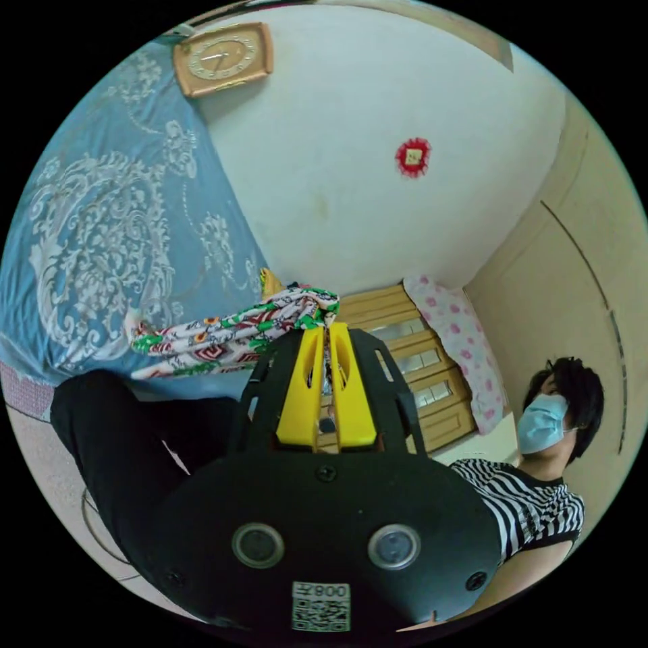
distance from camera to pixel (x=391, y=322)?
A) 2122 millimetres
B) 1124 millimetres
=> A
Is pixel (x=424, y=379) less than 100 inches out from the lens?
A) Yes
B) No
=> A
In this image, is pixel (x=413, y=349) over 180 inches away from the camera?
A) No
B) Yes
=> A
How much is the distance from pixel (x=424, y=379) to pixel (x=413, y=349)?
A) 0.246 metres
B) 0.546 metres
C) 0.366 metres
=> C
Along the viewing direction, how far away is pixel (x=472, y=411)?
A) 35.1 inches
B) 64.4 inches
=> B
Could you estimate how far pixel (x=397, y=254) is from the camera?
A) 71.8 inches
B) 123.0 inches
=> A
